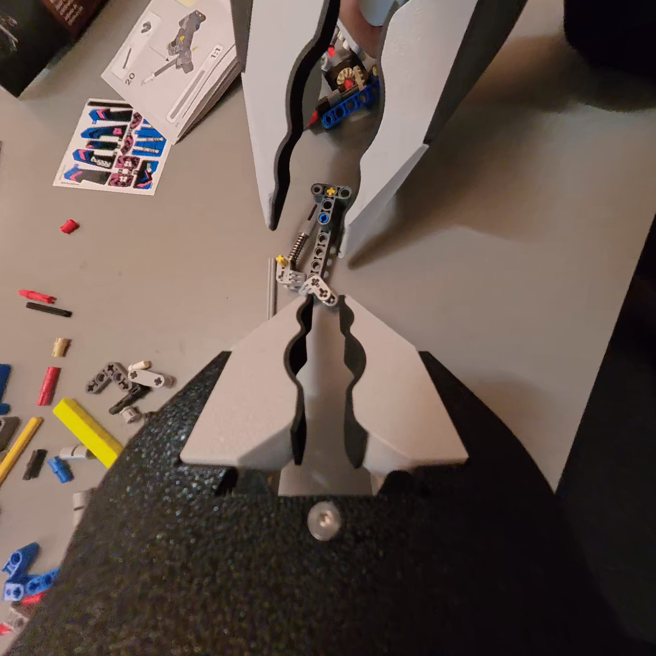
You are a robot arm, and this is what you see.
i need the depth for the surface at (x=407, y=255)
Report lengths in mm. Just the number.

169

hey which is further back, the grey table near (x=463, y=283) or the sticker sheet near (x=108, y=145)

sticker sheet

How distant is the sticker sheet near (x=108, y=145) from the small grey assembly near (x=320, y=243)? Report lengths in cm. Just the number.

19

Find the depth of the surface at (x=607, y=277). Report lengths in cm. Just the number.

15

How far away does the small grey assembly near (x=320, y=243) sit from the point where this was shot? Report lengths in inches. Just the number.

6

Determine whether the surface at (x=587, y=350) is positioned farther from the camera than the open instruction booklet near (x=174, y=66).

no

